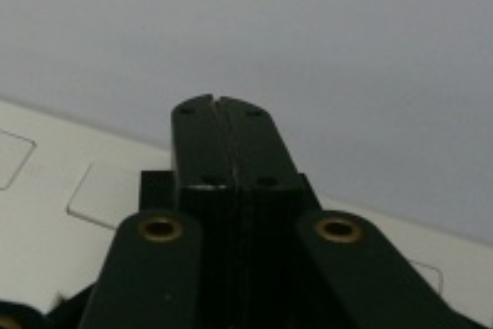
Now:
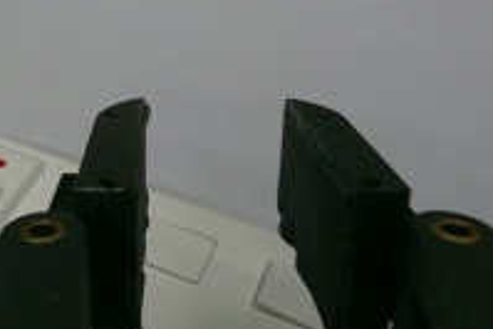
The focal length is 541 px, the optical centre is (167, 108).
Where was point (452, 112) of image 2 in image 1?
[337, 11]
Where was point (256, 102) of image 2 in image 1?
[126, 6]
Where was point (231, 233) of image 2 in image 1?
[54, 134]
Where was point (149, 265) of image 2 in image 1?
out of view
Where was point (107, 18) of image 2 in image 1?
out of view
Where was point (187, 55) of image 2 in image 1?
out of view
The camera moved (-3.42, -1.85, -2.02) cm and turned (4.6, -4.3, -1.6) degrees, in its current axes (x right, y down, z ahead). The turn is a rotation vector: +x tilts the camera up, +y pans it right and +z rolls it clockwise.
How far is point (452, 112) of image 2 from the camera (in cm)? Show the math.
In image 1: (337, 11)
Lens distortion: small
Without the rotation = (337, 11) rotated by (-4.6, 4.3, 1.6) degrees = (383, 59)
Shift in x = 383 - 452 = -69 px
Pixels from centre = 383 - 167 = 216 px
Depth = (focal length · move right - pixels from centre · move ahead) / shift = (541 · (-3.42) - 216 · (-2.02)) / (-69) = (-1850.22 - (-436.32)) / (-69) = -1413.9 / (-69) = 20.5 cm
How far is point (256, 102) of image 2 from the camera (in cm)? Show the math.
In image 1: (126, 6)
Lens distortion: small
Without the rotation = (126, 6) rotated by (-4.6, 4.3, 1.6) degrees = (169, 50)
Shift in x = 169 - 256 = -87 px
Pixels from centre = 169 - 167 = 2 px
Depth = (focal length · move right - pixels from centre · move ahead) / shift = (541 · (-3.42) - 2 · (-2.02)) / (-87) = (-1850.22 - (-4.04)) / (-87) = -1846.18 / (-87) = 21.2 cm
